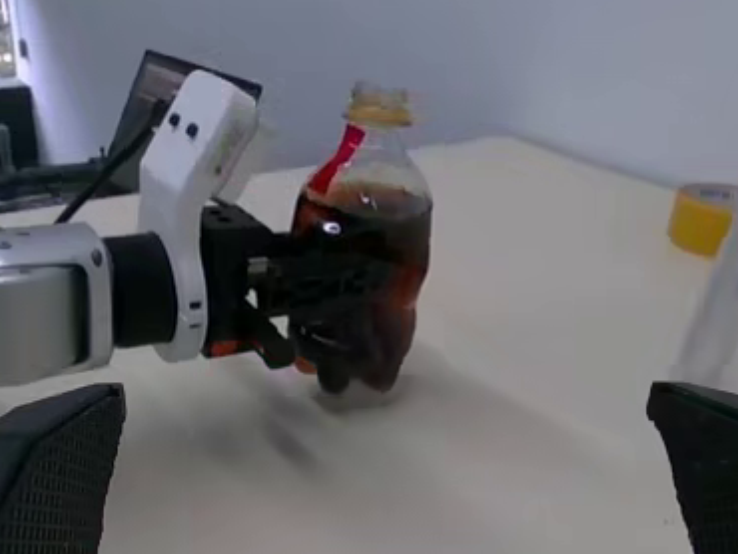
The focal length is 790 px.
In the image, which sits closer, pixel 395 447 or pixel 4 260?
pixel 4 260

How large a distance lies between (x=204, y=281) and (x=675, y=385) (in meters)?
0.247

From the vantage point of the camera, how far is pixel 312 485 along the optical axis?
36.0cm

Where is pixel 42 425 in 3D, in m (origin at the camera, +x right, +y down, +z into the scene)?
(-0.034, 0.015, 0.078)

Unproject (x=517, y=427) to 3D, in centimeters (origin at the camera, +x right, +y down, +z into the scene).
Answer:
(7.7, 7.9, 41.5)

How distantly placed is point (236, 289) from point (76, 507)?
0.257 m

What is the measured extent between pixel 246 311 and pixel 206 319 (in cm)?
2.2

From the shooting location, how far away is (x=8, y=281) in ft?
0.919

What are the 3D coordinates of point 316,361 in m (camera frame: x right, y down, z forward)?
(-0.026, 0.040, 0.375)

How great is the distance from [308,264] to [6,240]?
12.6cm

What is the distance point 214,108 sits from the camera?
0.310 meters

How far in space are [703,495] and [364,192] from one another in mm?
283

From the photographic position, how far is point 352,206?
0.365 metres

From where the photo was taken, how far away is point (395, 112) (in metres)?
0.370

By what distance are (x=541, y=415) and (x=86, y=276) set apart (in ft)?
0.819

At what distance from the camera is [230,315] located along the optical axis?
33.8 centimetres

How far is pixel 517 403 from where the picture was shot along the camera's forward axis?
0.435m

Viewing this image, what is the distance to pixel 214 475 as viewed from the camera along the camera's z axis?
14.25 inches

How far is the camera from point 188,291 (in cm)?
32.0
